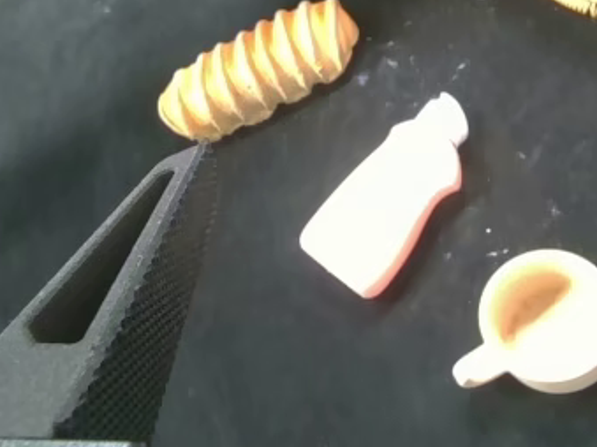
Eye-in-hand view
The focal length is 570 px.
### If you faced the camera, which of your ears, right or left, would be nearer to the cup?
left

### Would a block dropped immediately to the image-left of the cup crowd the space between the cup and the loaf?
yes

